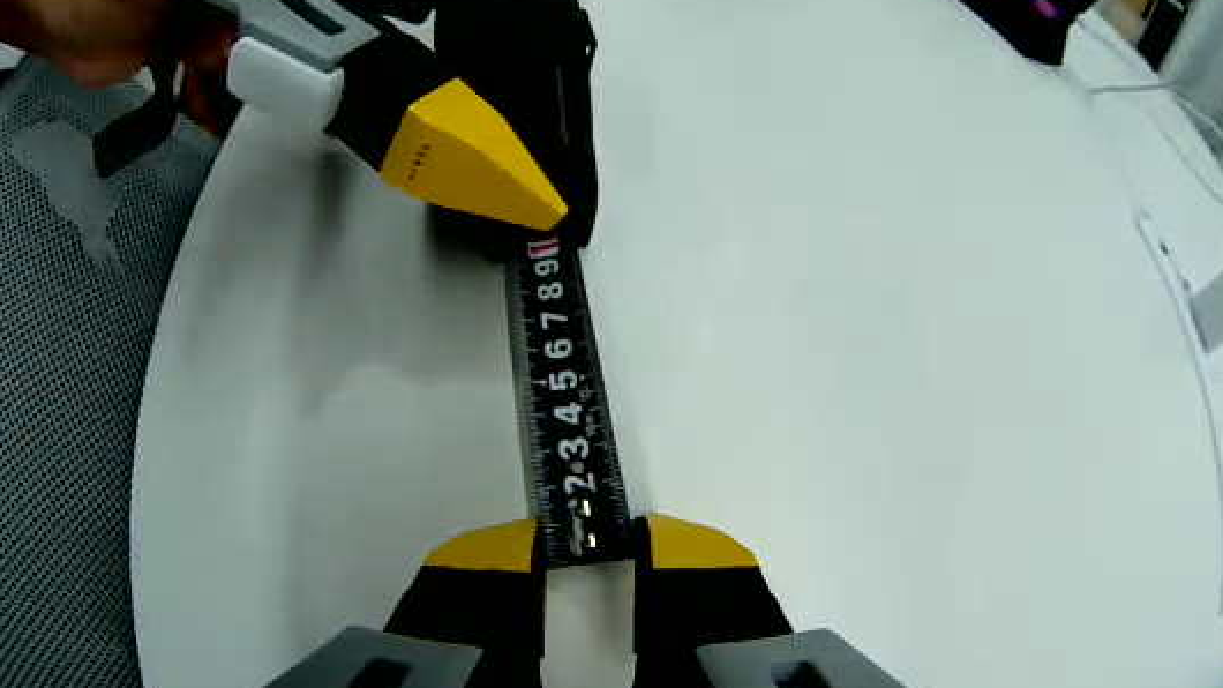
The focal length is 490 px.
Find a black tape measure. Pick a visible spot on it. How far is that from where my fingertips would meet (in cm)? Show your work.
Where the fingertips would meet: at (606, 498), depth ≈ 12.5 cm
Black tape measure: at (582, 513), depth ≈ 10.7 cm
Ahead = object depth − fingertip depth = 10.7 − 12.5 = -1.8 cm
Right of the fingertips ≈ -0.6 cm
Down from the fingertips ≈ -0.5 cm
Distance = √(ahead² + right² + down²) = √((-1.8)² + (-0.6)² + (-0.5)²) = 2.0 cm
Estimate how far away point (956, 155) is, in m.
0.188
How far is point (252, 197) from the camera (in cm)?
21.5
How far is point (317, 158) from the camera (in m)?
0.224
